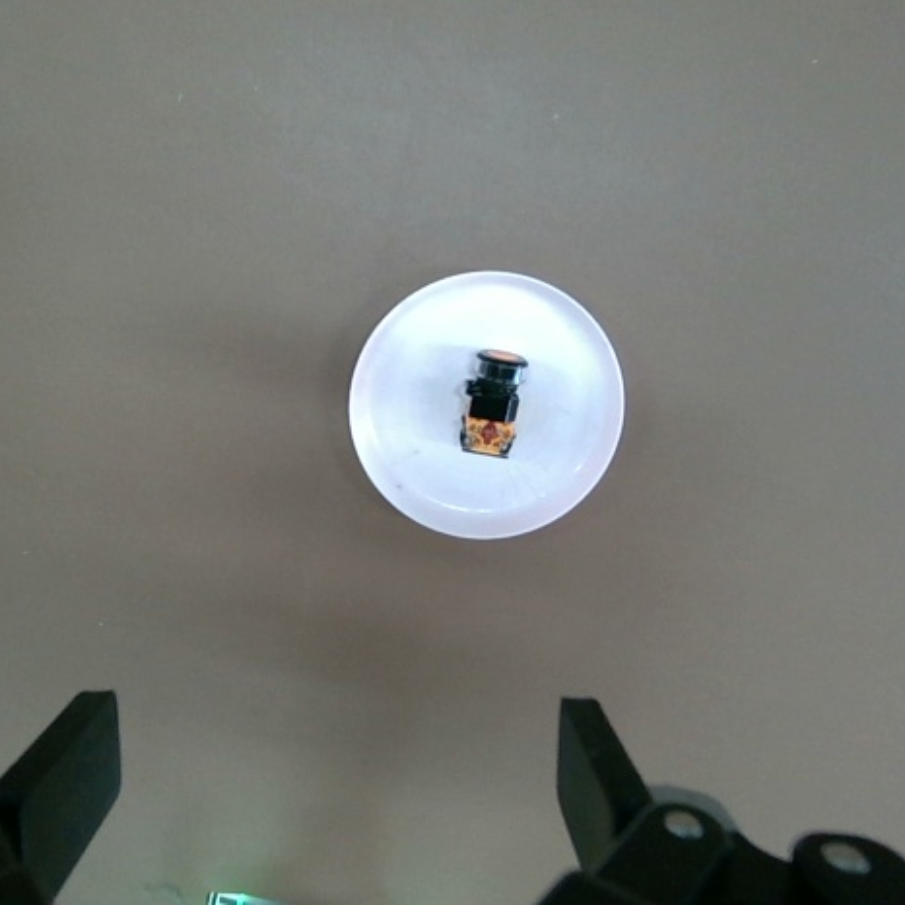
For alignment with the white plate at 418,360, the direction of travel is right.
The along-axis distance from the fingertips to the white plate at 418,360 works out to 0.360 m.
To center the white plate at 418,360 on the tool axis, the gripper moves 0.030 m right and 0.074 m up.
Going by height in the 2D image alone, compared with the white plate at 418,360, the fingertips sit lower.
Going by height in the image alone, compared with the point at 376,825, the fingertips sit higher.
